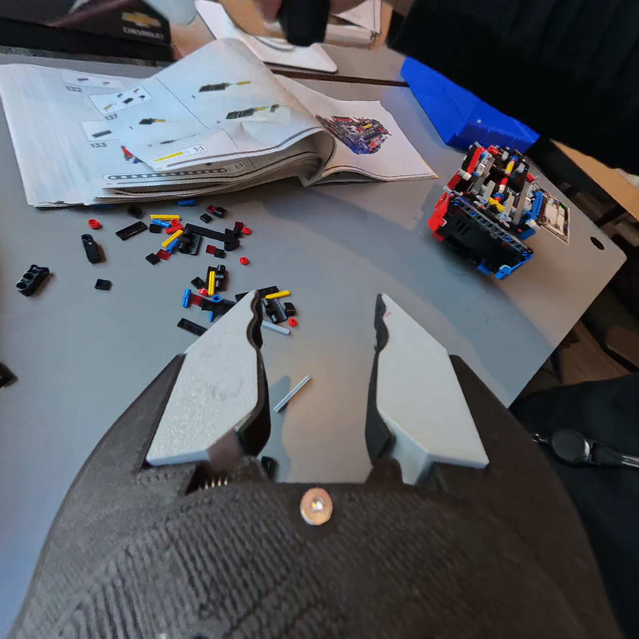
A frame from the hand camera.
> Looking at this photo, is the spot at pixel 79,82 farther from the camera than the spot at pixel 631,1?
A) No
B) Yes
B
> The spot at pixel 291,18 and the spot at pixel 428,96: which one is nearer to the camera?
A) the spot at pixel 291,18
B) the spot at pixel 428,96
A
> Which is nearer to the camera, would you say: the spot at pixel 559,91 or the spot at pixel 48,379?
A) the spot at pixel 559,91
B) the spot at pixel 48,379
B
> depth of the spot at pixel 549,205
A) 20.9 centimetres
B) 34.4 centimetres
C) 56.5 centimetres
C
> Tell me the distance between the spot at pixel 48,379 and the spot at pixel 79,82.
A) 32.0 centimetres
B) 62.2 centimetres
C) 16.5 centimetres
A
